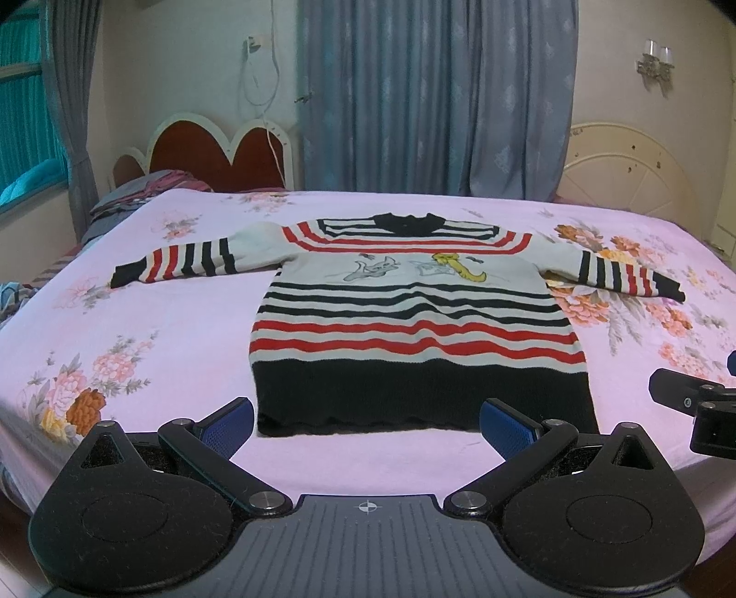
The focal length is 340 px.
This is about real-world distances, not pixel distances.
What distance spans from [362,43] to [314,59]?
0.890 ft

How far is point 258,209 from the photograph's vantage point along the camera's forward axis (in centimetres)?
79.6

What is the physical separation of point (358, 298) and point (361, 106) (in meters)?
1.51

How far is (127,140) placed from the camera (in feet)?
5.50

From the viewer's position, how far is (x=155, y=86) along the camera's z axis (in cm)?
149.8

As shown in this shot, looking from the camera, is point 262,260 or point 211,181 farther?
point 211,181

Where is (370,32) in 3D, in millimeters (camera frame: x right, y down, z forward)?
(18, -1485, 1340)

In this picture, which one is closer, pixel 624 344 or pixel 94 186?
pixel 624 344

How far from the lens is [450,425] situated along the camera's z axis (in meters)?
0.32

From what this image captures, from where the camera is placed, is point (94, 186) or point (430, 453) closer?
point (430, 453)

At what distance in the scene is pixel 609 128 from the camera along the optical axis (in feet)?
4.81

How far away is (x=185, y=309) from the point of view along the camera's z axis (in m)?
0.50

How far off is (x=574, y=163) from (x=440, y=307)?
185.4cm

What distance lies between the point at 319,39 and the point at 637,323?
1900mm

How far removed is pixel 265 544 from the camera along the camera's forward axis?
0.156 feet

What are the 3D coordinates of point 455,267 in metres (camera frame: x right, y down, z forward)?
(0.147, -0.083, 0.561)

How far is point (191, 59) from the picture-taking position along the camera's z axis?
142.4cm

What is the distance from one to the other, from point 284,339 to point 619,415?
411mm

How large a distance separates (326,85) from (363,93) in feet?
0.69

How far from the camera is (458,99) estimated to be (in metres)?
1.50

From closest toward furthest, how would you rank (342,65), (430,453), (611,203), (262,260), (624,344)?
1. (430,453)
2. (624,344)
3. (262,260)
4. (342,65)
5. (611,203)

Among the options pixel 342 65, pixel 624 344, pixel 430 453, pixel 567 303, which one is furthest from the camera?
pixel 342 65

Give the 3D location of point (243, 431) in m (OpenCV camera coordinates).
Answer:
(-0.048, 0.045, 0.122)
